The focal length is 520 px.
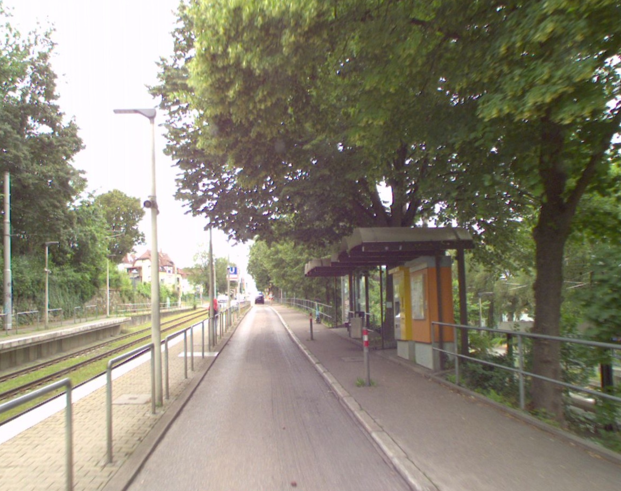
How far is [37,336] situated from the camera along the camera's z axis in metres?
20.2

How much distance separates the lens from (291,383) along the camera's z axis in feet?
29.4

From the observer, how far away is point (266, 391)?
8.20 meters

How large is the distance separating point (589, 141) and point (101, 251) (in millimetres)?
36951

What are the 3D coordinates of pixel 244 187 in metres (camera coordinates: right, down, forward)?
(-1.14, -0.94, 8.77)

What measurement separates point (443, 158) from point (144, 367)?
7078 millimetres

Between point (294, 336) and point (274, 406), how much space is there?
1183 cm

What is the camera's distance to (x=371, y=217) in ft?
54.4

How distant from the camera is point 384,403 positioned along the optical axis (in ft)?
22.7

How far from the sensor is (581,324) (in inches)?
212

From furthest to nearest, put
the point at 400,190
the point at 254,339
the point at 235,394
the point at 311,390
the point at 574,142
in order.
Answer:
the point at 254,339, the point at 400,190, the point at 311,390, the point at 235,394, the point at 574,142

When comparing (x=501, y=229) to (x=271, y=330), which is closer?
(x=501, y=229)

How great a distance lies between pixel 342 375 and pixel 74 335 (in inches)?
746

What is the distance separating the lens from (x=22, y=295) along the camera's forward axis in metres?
25.9

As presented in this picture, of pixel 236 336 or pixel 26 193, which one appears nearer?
pixel 236 336

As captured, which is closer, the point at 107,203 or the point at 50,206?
the point at 50,206

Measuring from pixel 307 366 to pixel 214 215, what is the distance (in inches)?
249

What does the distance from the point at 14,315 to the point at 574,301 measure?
26766 millimetres

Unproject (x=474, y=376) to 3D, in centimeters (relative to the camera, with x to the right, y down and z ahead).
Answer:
(278, 224, 920)

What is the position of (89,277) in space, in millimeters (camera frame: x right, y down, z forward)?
(-15470, 2173, 34782)

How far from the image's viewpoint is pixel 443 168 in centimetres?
776

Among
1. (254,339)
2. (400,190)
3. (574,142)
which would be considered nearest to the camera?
(574,142)

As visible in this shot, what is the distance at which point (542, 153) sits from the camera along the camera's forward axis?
7625 millimetres
